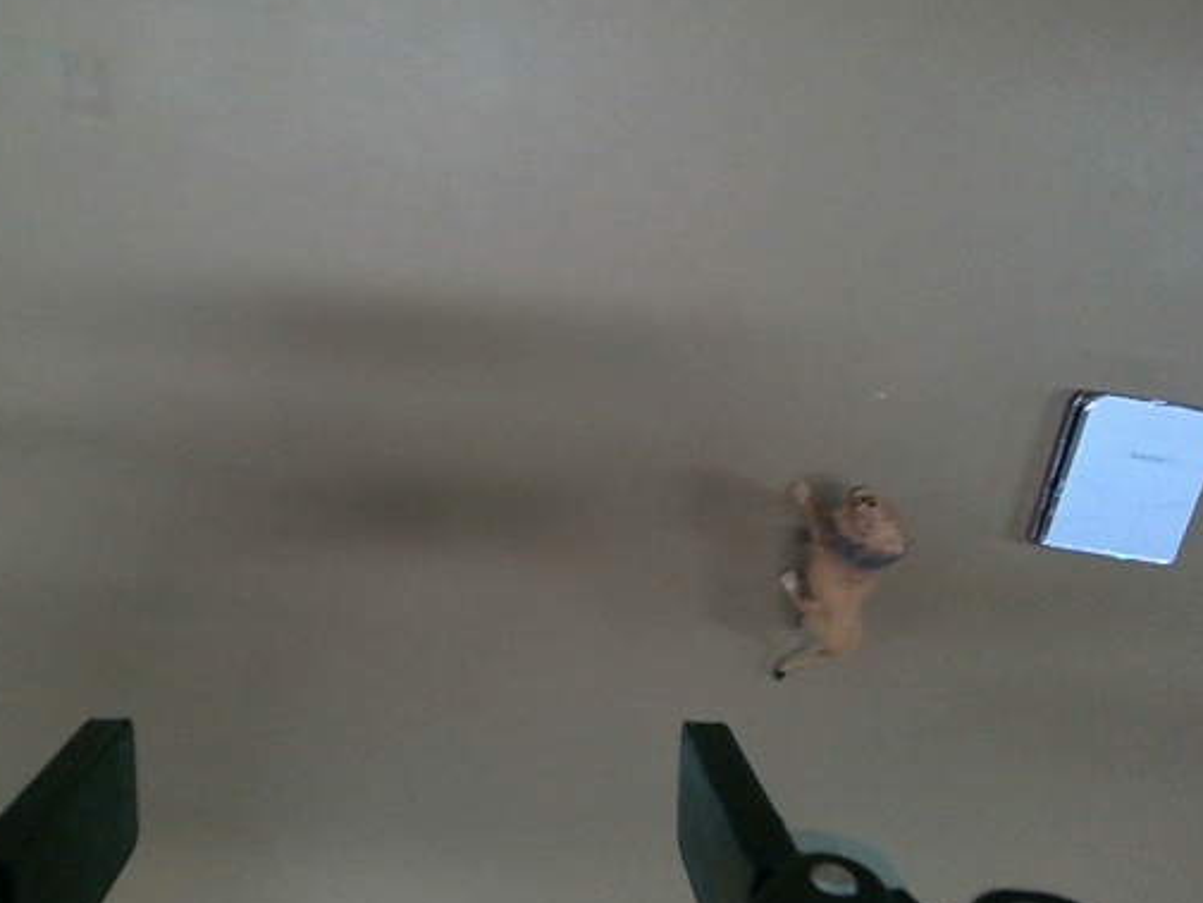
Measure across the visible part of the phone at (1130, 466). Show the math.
Physical size ≈ 8.7 cm
Edges: (1103, 558), (1150, 400)
Apparent size = sqrt((1150 - 1103)^2 + (558 - 400)^2) = 165 px
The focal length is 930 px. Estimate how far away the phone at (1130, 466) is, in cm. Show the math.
Distance from the camera = focal length * physical size / apparent size = 930 * 8.7 / 165 = 49.0 cm
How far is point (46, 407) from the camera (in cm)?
44.6
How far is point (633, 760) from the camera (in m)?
0.515
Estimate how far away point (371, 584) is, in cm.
47.9
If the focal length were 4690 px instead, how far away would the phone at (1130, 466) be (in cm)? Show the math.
Distance from the camera = focal length * physical size / apparent size = 4690 * 8.7 / 165 = 247.3 cm
